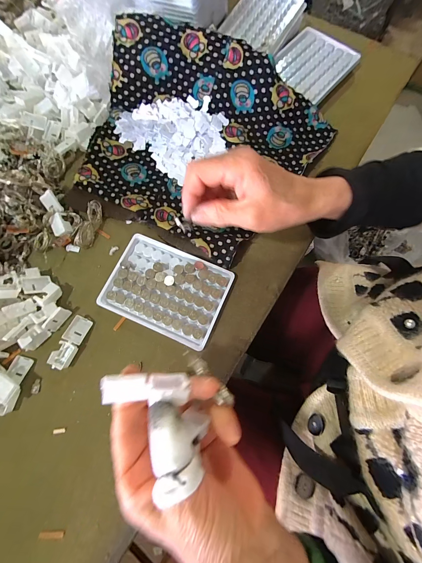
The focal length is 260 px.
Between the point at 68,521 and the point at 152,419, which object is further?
the point at 68,521

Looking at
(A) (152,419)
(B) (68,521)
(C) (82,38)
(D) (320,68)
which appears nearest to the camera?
(A) (152,419)

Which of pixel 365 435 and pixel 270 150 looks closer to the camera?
pixel 365 435

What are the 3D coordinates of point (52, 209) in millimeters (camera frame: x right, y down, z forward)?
(-185, -84, 304)

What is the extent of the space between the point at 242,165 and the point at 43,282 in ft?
0.813

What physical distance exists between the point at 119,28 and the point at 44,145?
6.75 inches

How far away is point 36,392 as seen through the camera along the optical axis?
0.269 m

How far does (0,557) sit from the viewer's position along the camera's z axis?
23.2 centimetres

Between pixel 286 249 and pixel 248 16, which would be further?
pixel 248 16

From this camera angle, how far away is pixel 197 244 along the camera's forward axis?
296mm

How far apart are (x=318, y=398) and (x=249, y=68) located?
40.1 cm

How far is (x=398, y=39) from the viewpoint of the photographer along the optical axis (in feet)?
3.963

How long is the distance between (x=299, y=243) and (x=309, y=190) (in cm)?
9.3

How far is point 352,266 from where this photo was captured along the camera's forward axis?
413 mm

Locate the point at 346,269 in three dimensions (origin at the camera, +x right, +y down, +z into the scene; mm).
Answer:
(209, -18, 402)

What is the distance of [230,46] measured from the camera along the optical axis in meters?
0.321

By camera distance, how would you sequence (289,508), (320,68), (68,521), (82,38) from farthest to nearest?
(320,68) > (82,38) > (289,508) > (68,521)

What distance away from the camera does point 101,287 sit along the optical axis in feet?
0.980

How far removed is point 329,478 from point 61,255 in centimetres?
37.6

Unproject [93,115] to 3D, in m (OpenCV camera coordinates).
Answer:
(-0.160, -0.227, 0.355)

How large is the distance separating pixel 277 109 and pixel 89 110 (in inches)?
9.87

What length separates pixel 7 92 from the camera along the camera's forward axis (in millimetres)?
375

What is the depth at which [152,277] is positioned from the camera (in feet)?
0.961
